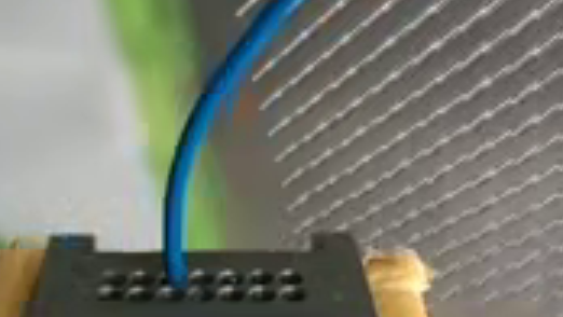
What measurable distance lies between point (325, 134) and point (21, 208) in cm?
23.2

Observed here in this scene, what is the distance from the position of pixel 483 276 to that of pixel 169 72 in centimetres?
19.2

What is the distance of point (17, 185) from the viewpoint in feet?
1.952

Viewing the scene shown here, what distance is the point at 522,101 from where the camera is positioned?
43.5 centimetres

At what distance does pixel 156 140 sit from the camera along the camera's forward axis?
520mm

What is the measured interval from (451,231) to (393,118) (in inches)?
2.93

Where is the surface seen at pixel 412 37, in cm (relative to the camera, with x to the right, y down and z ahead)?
(5.6, -5.3, 42.8)

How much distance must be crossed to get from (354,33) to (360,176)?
0.310 feet

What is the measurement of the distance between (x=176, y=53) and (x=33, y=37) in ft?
0.256

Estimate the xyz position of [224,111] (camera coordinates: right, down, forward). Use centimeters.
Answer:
(-2.9, -2.4, 49.9)

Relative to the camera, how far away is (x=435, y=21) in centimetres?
41.7

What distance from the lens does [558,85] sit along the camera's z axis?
16.71 inches

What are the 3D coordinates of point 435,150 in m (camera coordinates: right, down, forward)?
(0.073, -0.004, 0.473)

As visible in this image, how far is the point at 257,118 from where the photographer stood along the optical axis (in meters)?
0.497

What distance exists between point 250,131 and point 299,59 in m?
0.062

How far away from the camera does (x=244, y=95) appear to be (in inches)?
19.07

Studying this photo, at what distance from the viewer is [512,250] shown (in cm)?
49.2

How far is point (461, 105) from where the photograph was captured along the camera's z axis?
448 mm
